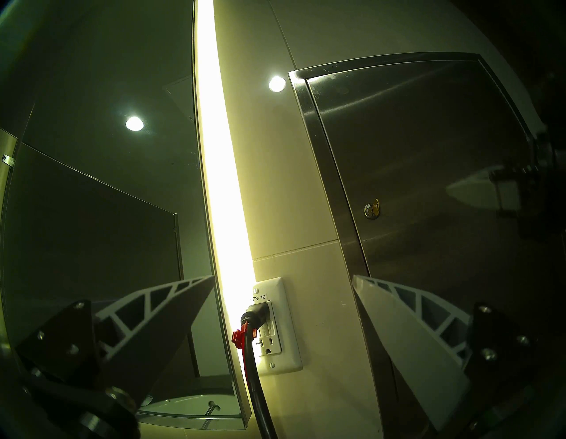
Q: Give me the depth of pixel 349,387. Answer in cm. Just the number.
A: 24.4
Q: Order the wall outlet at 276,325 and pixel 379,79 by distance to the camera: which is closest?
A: wall outlet at 276,325
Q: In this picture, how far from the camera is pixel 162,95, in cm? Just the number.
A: 125.1
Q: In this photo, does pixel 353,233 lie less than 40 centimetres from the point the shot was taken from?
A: yep
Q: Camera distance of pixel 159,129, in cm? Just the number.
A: 127.2
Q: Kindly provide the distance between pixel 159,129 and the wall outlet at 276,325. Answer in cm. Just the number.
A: 145.7
